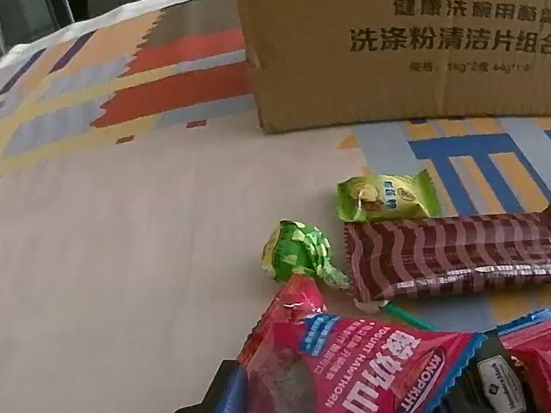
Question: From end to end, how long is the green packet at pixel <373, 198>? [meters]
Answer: It comes to about 0.043 m.

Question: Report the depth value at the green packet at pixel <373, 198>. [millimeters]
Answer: It's roughly 173 mm from the lens.

